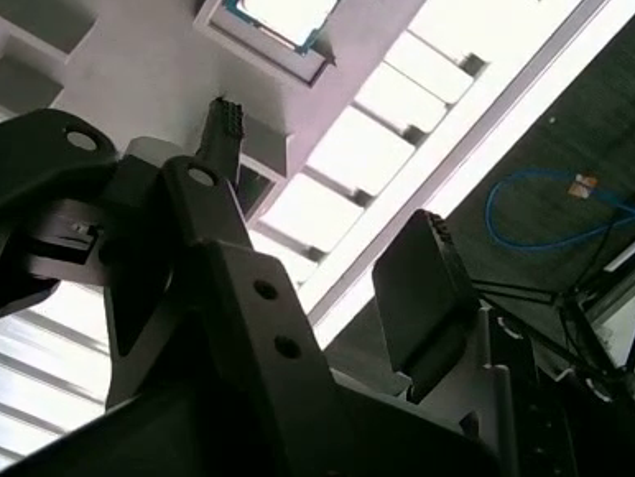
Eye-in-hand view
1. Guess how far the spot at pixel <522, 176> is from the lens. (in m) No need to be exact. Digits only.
1.30
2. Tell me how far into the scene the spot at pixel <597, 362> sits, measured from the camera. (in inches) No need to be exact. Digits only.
46
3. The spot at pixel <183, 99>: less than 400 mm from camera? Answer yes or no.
Yes.
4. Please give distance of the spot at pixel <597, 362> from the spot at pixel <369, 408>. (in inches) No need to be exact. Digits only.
47
